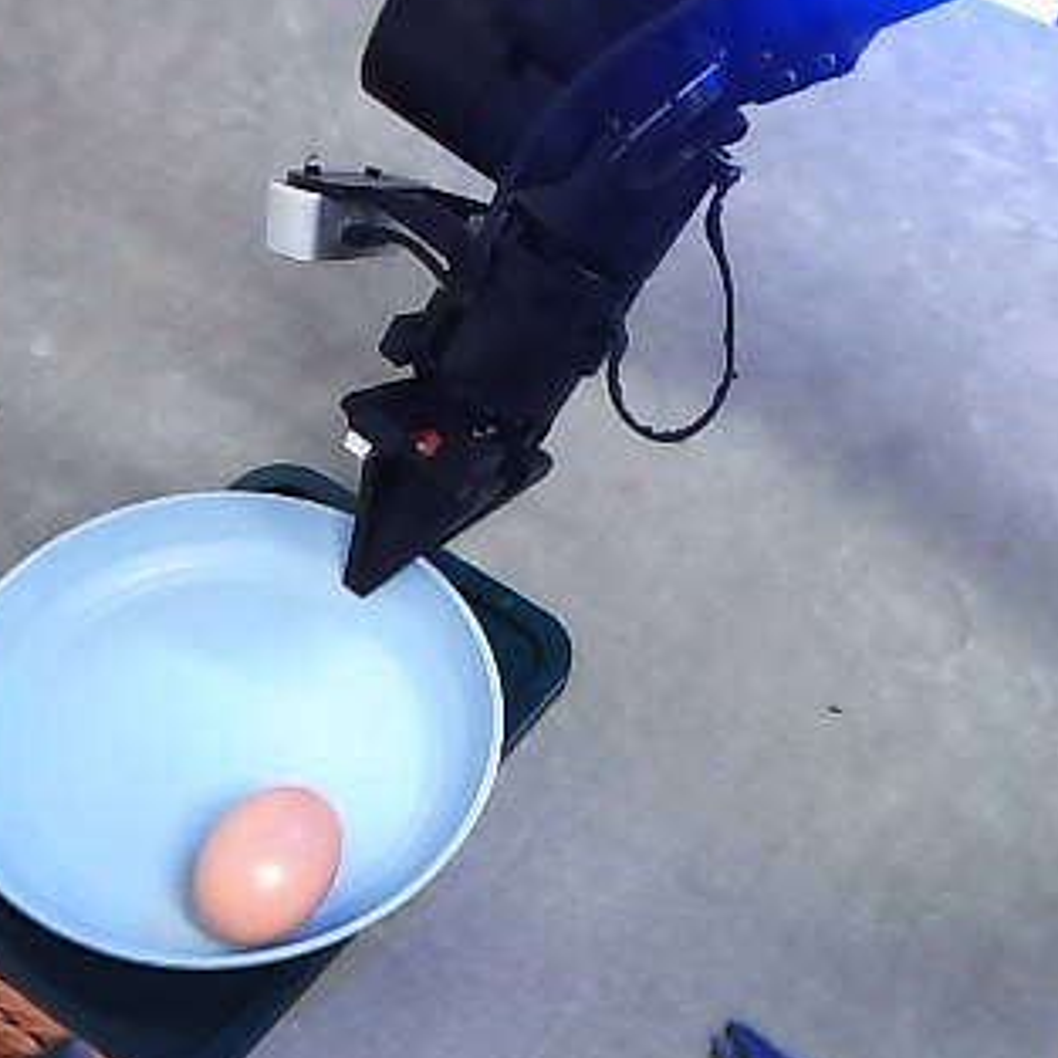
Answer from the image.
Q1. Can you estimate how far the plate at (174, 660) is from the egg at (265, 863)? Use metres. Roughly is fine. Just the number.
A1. 0.12

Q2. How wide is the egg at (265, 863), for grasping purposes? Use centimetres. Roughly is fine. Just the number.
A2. 5

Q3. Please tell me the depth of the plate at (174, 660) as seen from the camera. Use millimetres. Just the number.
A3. 601

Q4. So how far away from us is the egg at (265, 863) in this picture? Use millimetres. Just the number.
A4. 511

